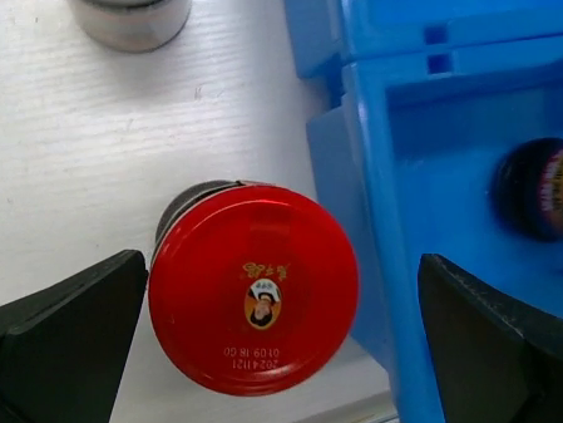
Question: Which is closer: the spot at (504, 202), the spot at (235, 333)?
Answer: The spot at (235, 333) sits closer.

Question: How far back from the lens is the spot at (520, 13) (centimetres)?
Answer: About 19.0 cm from the camera.

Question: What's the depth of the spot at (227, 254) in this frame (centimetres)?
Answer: It's roughly 13.6 cm from the lens.

